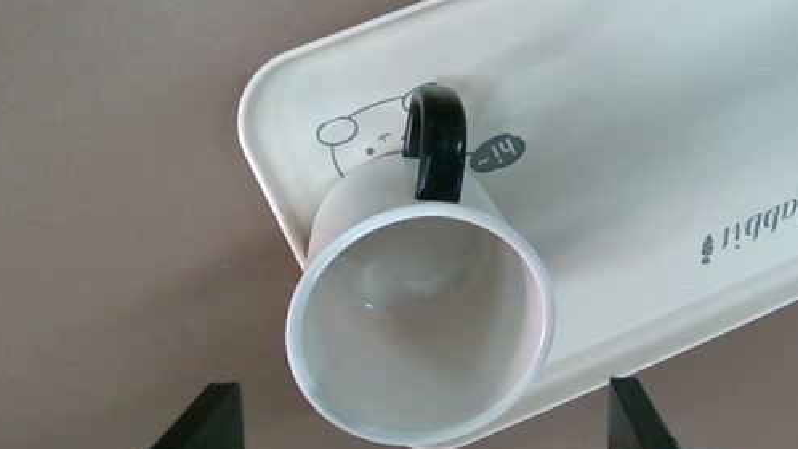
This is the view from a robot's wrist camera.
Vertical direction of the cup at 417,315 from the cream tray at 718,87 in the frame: down
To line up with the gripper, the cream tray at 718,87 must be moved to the left in this image.
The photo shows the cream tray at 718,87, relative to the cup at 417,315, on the right.
